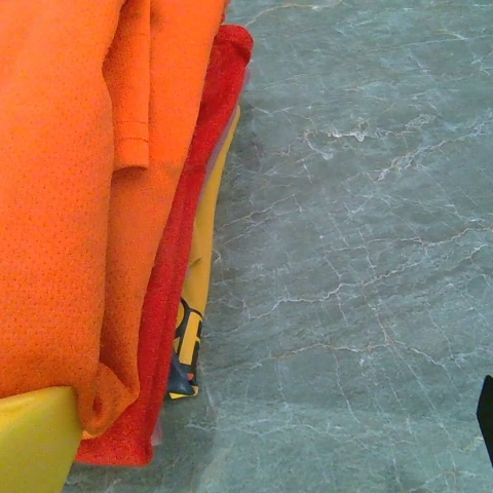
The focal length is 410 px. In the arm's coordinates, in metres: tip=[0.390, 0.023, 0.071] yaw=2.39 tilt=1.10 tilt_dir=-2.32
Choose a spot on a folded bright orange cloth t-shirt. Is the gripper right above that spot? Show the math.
Folded bright orange cloth t-shirt: at (32, 205)
Spot straight below the gripper: (283, 449)
Gap right in the image ≈ -0.054 m
Gap up in the image ≈ 0.033 m
Image right, in the arm's axes = (cos(yaw), sin(yaw)) = (cos(2.39), sin(2.39)) = (-0.731, 0.683)
Image up, in the arm's axes = (-sin(yaw), cos(yaw)) = (-0.683, -0.731)
Move = gap right × image right + gap up × image up = -0.054 × (-0.731, 0.683) + 0.033 × (-0.683, -0.731) = (0.017, -0.061) m
Target = tip + move = (0.390, 0.023) + (0.017, -0.061) = (0.407, -0.038) m
Length of the move = √(0.017² + (-0.061)²) = 0.063 m
Lined up (within 0.02 m)? 0.063 ≥ 0.02, so no
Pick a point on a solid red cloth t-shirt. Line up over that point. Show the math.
Solid red cloth t-shirt: at (219, 92)
Spot straight below the gripper: (283, 449)
Gap right in the image ≈ -0.028 m
Gap up in the image ≈ 0.147 m
Image right, in the arm's axes = (cos(yaw), sin(yaw)) = (cos(2.39), sin(2.39)) = (-0.731, 0.683)
Image up, in the arm's axes = (-sin(yaw), cos(yaw)) = (-0.683, -0.731)
Move = gap right × image right + gap up × image up = -0.028 × (-0.731, 0.683) + 0.147 × (-0.683, -0.731) = (-0.080, -0.127) m
Target = tip + move = (0.390, 0.023) + (-0.080, -0.127) = (0.310, -0.104) m
Length of the move = √((-0.080)² + (-0.127)²) = 0.150 m
Lined up before the move (within 0.02 m)? 0.150 ≥ 0.02, so no
